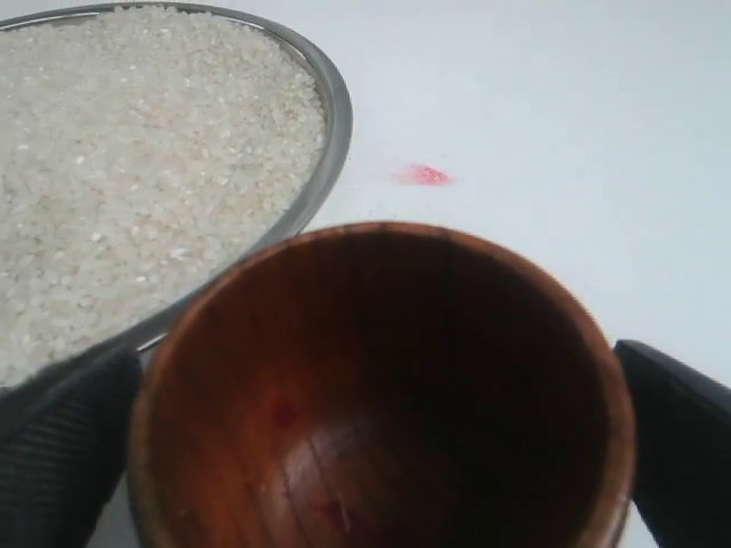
(1) Using depth, how far is the spot at pixel <376, 361> from the spot at pixel <475, 428>? A rough figure will do.
Solution: 1 in.
(2) Using depth, how far is the spot at pixel <336, 509> from the spot at pixel <456, 202>? A rough figure will do.
Solution: 5 in.
(3) Using depth, how far is the spot at pixel <722, 260> from the spot at pixel <636, 368>? A rough figure will do.
Solution: 5 in.
(4) Compute the depth of the spot at pixel <722, 260> in camera coordinates. A rough figure will do.
Solution: 8 in.
(5) Give me the range from the camera to the spot at pixel <336, 509>. A rough figure will do.
Solution: 4 in.
